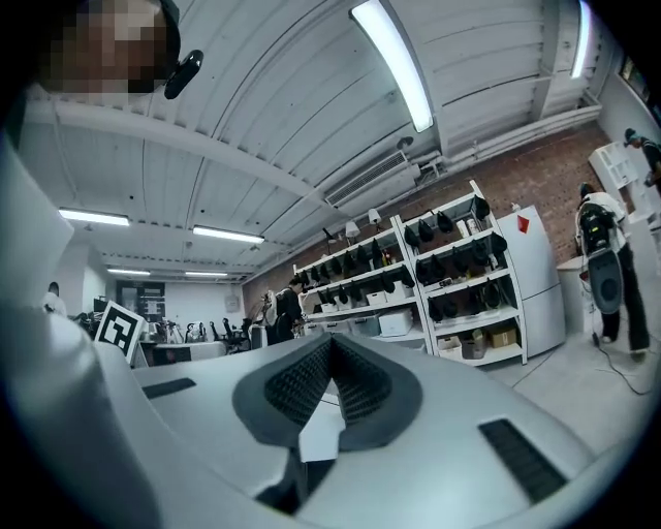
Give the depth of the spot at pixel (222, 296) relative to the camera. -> Approximately 515.9 centimeters.
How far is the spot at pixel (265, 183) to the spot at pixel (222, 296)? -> Approximately 518.4 centimeters.
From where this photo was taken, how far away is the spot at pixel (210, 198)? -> Approximately 194.2 centimeters.
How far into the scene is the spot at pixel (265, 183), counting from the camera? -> Approximately 202.1 centimeters.
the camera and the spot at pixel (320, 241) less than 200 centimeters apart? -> No.
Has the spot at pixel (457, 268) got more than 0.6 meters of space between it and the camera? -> Yes.
